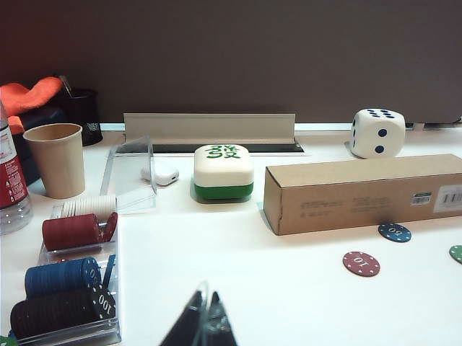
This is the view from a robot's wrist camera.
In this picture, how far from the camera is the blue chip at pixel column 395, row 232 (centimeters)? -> 41.3 cm.
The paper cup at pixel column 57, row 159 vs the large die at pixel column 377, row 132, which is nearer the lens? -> The paper cup.
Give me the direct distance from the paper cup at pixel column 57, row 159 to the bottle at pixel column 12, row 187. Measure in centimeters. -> 7.5 cm.
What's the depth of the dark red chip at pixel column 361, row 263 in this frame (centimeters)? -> 36.0 cm.
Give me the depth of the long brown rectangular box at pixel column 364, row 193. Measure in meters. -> 0.406 m.
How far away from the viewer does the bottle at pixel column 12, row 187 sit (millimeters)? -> 388 mm.
